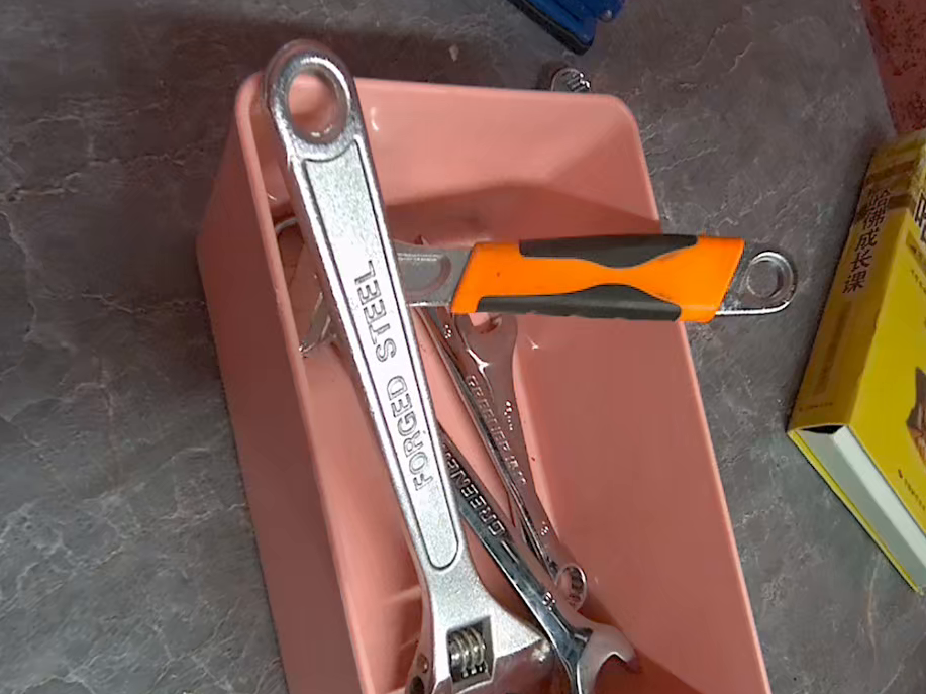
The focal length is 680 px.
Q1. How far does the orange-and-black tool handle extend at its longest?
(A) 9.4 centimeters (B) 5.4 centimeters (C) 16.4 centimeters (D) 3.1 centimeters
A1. A

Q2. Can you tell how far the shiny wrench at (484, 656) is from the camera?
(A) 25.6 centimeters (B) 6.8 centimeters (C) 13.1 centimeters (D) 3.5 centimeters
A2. A

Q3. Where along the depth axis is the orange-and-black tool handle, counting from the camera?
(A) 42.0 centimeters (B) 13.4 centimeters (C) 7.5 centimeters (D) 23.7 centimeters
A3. D

